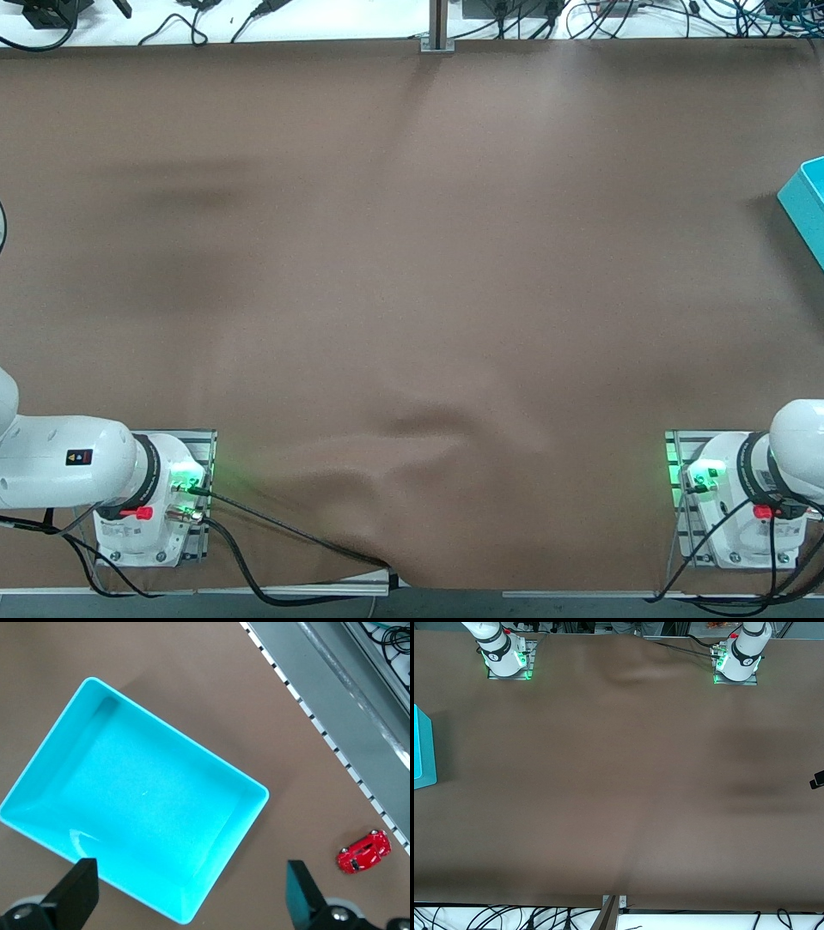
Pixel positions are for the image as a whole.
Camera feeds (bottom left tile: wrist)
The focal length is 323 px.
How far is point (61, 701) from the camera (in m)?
0.548
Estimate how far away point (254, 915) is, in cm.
59.6
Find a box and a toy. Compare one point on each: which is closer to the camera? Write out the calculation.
Box: at (32, 773), depth ≈ 47.0 cm
Toy: at (363, 851), depth ≈ 58.5 cm
Compare the depths: 47.0 < 58.5
Answer: box
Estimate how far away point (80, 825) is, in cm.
55.2
